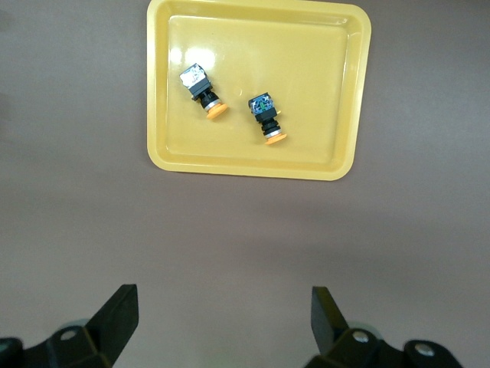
(1) How far is the yellow tray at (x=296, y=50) from me, looking through this camera? Measure in inches. No need to be exact.
Solution: 19
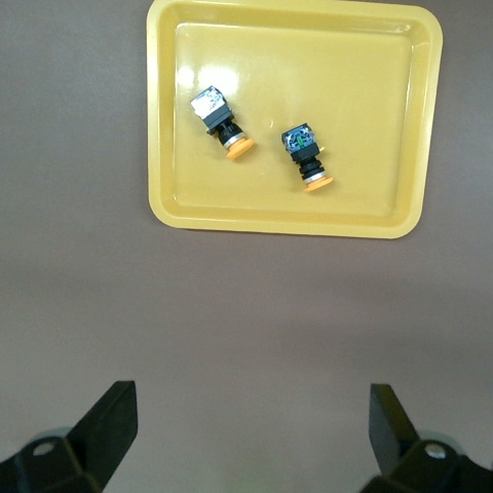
(2) How far is the yellow tray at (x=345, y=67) from me, looking through this camera? Measure in inches. No need to be exact.
Solution: 19
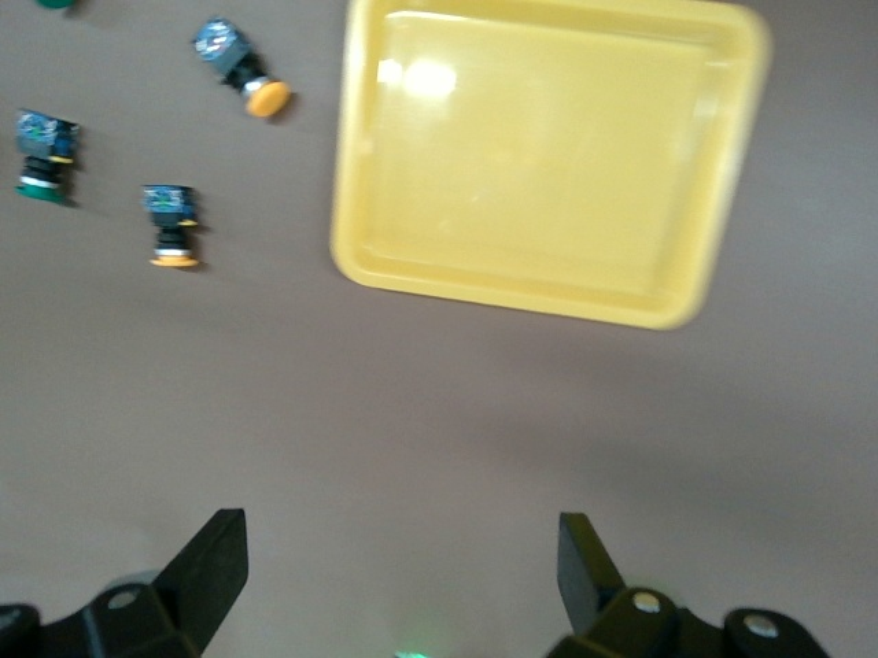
(3) How far is the yellow tray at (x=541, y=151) from me, looking through this camera? Measure in inches. No need to be exact.
Solution: 19
